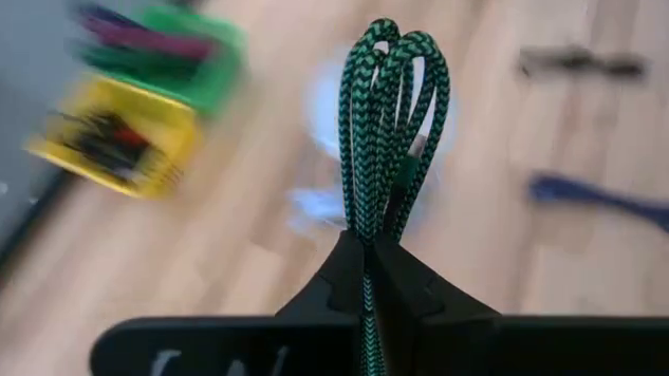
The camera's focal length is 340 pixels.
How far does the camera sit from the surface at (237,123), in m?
It's 0.420 meters away.
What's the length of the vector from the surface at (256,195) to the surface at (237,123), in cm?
approx 10.1 centimeters
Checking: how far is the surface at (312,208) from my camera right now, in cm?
About 34.8 centimeters from the camera.
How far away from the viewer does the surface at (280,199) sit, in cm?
The surface at (280,199) sits about 37.8 centimeters away.
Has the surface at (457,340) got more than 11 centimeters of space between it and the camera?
No.
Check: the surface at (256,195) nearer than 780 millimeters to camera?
Yes.
